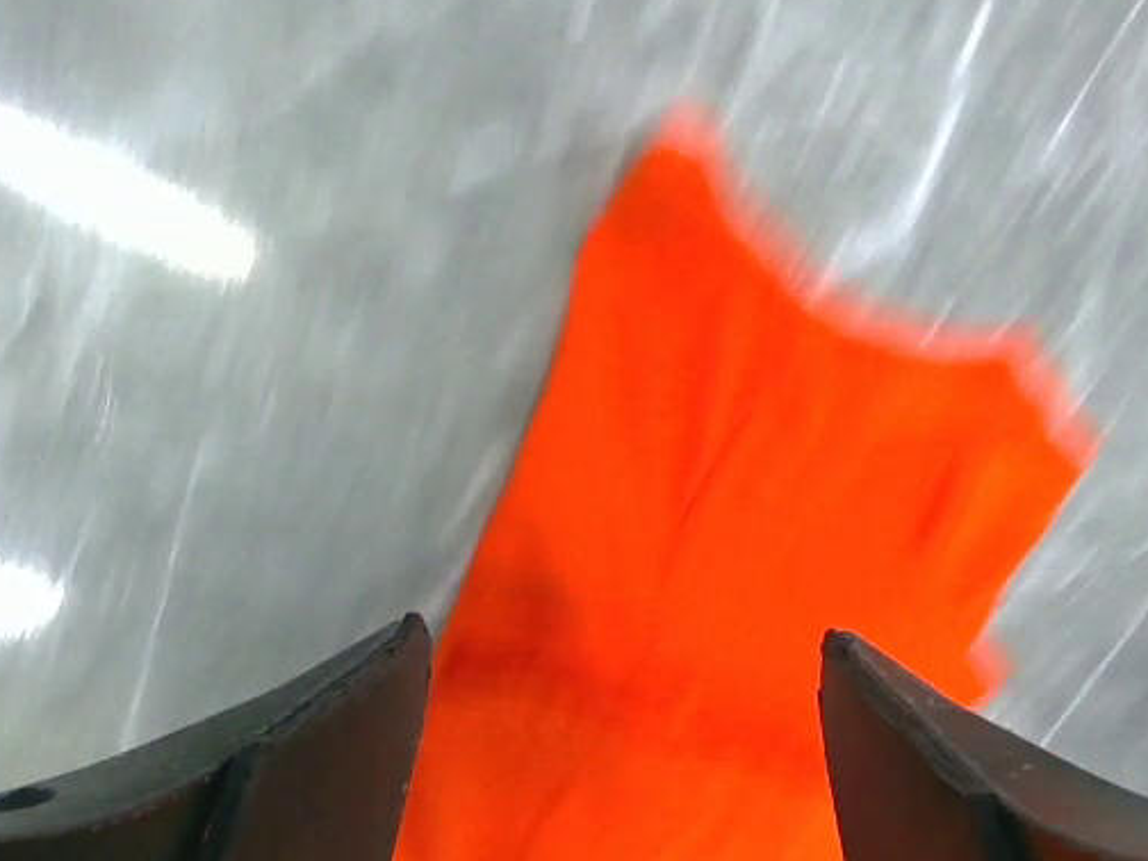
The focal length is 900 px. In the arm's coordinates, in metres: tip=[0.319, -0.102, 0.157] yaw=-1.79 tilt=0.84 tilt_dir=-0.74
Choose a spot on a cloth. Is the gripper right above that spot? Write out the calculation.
Cloth: pixel (775, 559)
Where the gripper would land: (411, 520)
Offset right in the picture ≈ 0.130 m
Offset up in the picture ≈ -0.021 m
Picture right, in the arm's axes = (cos(yaw), sin(yaw)) = (cos(-1.79), sin(-1.79)) = (-0.217, -0.976)
Picture up, in the arm's axes = (-sin(yaw), cos(yaw)) = (0.976, -0.217)
Move = offset right × picture right + offset up × picture up = 0.130 × (-0.217, -0.976) + (-0.021) × (0.976, -0.217) = (-0.049, -0.122) m
Goal = tip + move = (0.319, -0.102) + (-0.049, -0.122) = (0.270, -0.224) m
Length of the move = √((-0.049)² + (-0.122)²) = 0.131 m
Lined up (within 0.02 m)? 0.131 ≥ 0.02, so no
